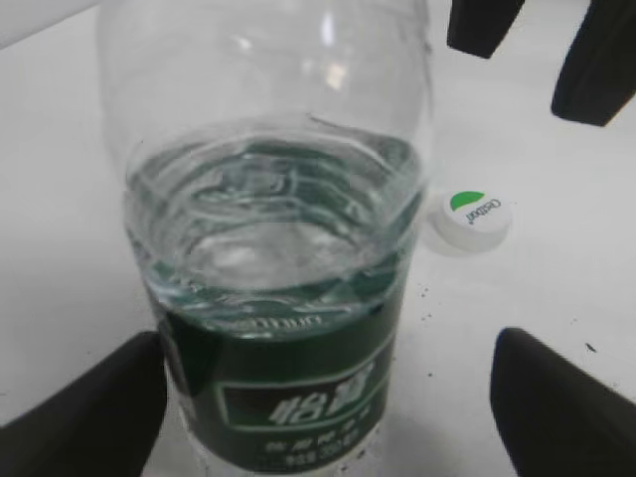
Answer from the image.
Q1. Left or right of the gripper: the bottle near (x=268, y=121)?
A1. left

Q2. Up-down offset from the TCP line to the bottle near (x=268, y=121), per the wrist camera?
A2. up by 2.6 cm

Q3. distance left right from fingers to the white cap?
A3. right by 6.5 cm

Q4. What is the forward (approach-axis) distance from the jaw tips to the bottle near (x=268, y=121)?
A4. 20.3 cm

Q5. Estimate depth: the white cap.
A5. 21.5 cm

